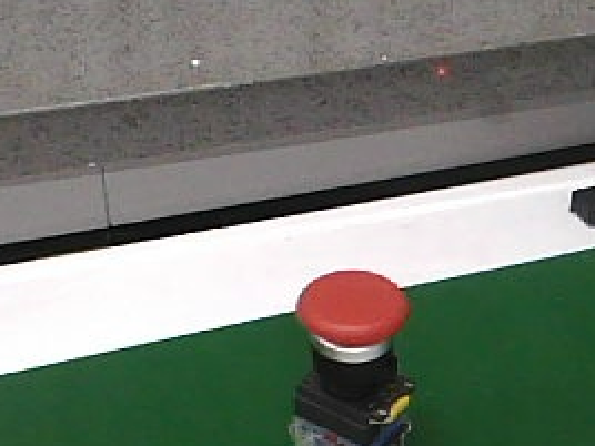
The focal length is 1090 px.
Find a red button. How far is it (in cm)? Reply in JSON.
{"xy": [354, 309], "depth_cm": 35.7}
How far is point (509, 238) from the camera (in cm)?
65.4
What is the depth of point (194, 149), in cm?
62.7
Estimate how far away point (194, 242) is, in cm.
65.4
